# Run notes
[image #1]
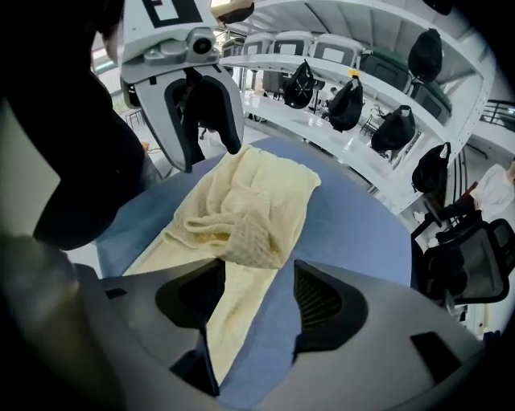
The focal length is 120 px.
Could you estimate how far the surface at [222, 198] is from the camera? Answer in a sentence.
The surface at [222, 198] lies at roughly 212 mm from the camera.
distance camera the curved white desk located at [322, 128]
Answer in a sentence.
The distance from the camera to the curved white desk located at [322, 128] is 733 mm.
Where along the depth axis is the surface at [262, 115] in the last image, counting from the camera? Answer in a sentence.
The z-distance from the camera to the surface at [262, 115] in the last image is 789 mm.
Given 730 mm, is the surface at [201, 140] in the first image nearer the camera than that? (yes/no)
no
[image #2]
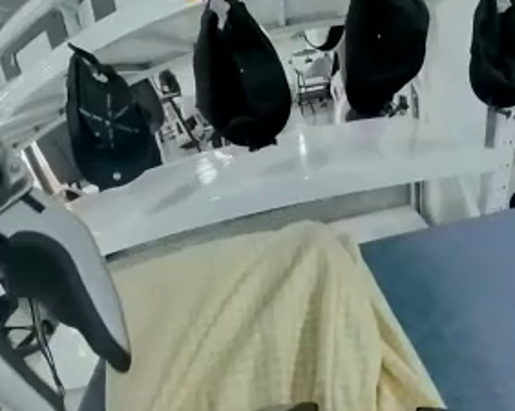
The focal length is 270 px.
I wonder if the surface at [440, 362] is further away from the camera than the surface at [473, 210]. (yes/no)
no
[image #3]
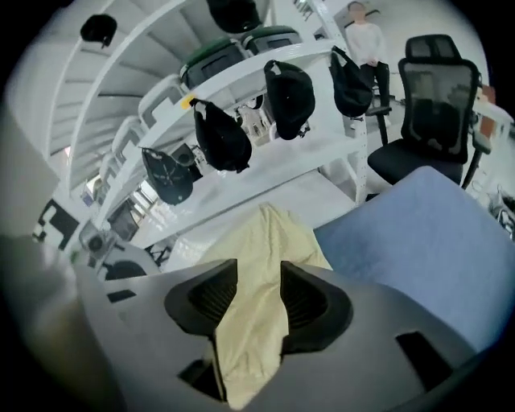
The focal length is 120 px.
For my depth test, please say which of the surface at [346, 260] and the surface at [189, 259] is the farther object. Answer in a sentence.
In terms of distance to the camera, between the surface at [346, 260] and the surface at [189, 259] the larger belongs to the surface at [189, 259].
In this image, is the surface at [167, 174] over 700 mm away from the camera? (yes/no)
no
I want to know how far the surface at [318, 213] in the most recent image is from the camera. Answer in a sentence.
Along the camera's viewing axis, the surface at [318, 213] in the most recent image is 784 mm out.
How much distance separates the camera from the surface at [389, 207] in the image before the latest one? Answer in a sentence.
The distance between the lens and the surface at [389, 207] in the image before the latest one is 1256 mm.
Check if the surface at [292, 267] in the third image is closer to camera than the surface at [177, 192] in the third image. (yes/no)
yes
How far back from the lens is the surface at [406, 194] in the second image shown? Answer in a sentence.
The surface at [406, 194] in the second image shown lies at roughly 1228 mm from the camera.
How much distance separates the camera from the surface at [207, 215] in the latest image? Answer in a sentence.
The distance between the lens and the surface at [207, 215] in the latest image is 570 mm.
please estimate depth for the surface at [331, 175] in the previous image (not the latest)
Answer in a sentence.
From where the picture was taken, the surface at [331, 175] in the previous image (not the latest) is about 580 mm away.
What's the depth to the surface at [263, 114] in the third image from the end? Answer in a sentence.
The distance from the camera to the surface at [263, 114] in the third image from the end is 782 mm.
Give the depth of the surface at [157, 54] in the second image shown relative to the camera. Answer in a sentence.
The camera sees the surface at [157, 54] in the second image shown at a depth of 979 mm.
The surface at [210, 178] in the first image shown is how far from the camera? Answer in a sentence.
The distance from the camera to the surface at [210, 178] in the first image shown is 225 mm.
